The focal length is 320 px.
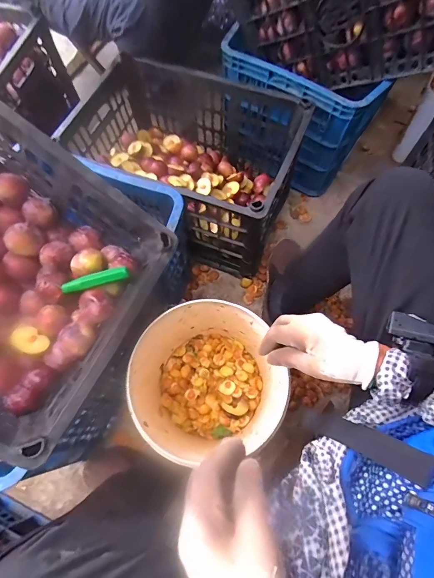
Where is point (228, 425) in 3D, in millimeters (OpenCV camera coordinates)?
(24, 281, 659)

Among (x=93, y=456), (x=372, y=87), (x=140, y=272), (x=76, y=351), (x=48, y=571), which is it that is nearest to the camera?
(x=48, y=571)

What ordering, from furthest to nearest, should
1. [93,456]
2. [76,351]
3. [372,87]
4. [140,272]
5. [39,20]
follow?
1. [39,20]
2. [372,87]
3. [93,456]
4. [140,272]
5. [76,351]

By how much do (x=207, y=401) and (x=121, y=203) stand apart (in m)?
0.449

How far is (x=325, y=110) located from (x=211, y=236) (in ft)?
1.251

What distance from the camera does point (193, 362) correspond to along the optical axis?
748mm

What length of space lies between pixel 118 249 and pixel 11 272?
17.4 cm

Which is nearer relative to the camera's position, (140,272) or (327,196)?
(140,272)

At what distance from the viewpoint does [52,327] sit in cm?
51.1

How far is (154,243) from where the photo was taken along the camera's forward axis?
1.570 ft

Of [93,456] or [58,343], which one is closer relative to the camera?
[58,343]

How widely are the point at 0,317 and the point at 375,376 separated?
22.61 inches

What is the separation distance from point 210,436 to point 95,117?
2.527 ft

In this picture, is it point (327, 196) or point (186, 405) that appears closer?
point (186, 405)

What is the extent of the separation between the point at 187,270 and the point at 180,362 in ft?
0.789

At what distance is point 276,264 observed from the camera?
821mm

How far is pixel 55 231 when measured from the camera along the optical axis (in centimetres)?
56.2

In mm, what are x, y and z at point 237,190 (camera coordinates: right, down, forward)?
(54, -257, 832)

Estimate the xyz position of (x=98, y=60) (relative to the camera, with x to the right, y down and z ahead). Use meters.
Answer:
(-0.381, -0.738, 1.032)

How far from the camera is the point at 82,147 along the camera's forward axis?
737mm

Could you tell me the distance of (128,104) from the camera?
0.846 metres

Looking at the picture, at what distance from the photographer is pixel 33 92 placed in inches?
34.41

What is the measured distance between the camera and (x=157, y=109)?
872mm
